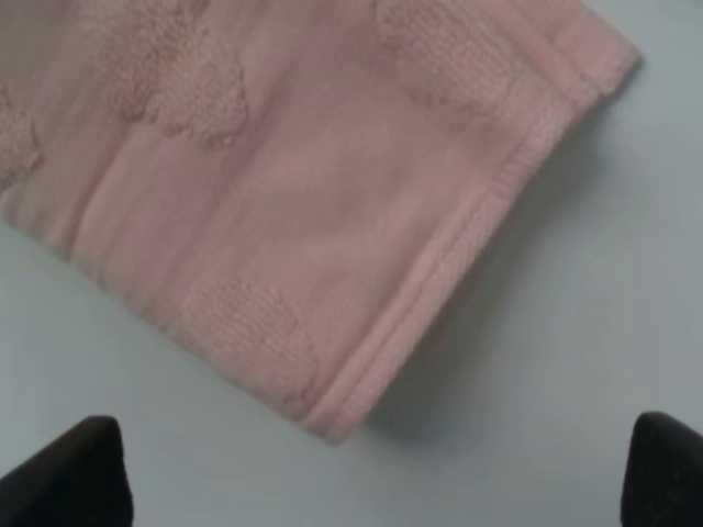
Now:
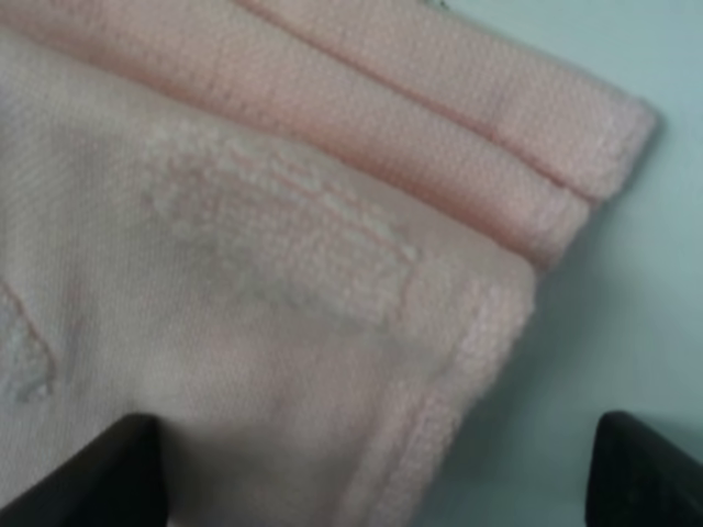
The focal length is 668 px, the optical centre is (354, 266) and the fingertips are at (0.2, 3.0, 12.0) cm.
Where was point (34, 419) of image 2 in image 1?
[209, 163]
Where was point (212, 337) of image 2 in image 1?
[366, 120]
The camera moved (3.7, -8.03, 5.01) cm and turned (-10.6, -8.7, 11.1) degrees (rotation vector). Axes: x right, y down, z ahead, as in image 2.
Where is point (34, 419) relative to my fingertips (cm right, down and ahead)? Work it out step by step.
Same point in image 1: (209, 163)
Lens distortion: small
Without the rotation = (209, 163) rotated by (10.6, 8.7, -11.1) degrees = (279, 57)
Parallax in y = 57 - 419 = -362 px
Pixels from centre = 57 - 266 = -209 px
Depth = (focal length × move down - pixels from centre × move ahead) / parallax = (668 × (-8.03) - (-209) × 5.01) / (-362) = (-5364.04 - (-1047.09)) / (-362) = -4316.95 / (-362) = 11.9 cm
Right of the camera = (x - centre x) × depth / focal length = (34 - 354) × 11.9 / 668 = -5.7 cm
Down from the camera = (y - centre y) × depth / focal length = (419 - 266) × 11.9 / 668 = 2.7 cm
Offset = (right, down, depth) - fingertips = (-5.7, 2.7, 11.9) - (0.2, 3.0, 12.0) = (-5.9, -0.3, -0.1) cm
Between the fingers? no
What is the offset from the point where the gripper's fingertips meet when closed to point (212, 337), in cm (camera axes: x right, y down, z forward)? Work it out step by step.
Same point in image 1: (366, 120)
Lens distortion: small
Without the rotation = (366, 120) rotated by (10.6, 8.7, -11.1) degrees = (429, -28)
Parallax in y = -28 - 337 = -365 px
Pixels from centre = -28 - 266 = -294 px
Depth = (focal length × move down - pixels from centre × move ahead) / parallax = (668 × (-8.03) - (-294) × 5.01) / (-365) = (-5364.04 - (-1472.94)) / (-365) = -3891.1 / (-365) = 10.7 cm
Right of the camera = (x - centre x) × depth / focal length = (212 - 354) × 10.7 / 668 = -2.3 cm
Down from the camera = (y - centre y) × depth / focal length = (337 - 266) × 10.7 / 668 = 1.1 cm
Offset = (right, down, depth) - fingertips = (-2.3, 1.1, 10.7) - (0.2, 3.0, 12.0) = (-2.5, -1.9, -1.3) cm
Between the fingers? no
